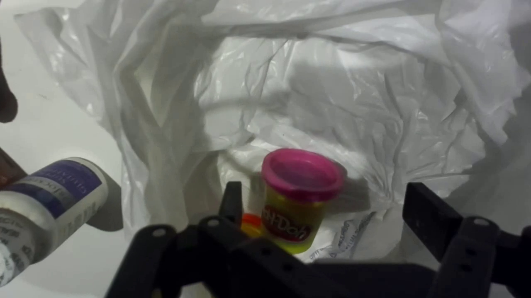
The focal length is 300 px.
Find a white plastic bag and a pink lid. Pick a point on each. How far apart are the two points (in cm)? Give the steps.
White plastic bag: at (367, 82), depth ≈ 19.1 cm
Pink lid: at (301, 174), depth ≈ 19.7 cm
Difference across the image ≈ 7.2 cm
Depth difference = 19.7 - 19.1 = 0.6 cm
Distance = √(difference across the image² + depth difference²) = √(7.2² + 0.6²) = 7.2 cm
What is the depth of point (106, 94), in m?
0.134
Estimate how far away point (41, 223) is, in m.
0.169
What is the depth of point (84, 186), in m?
0.206
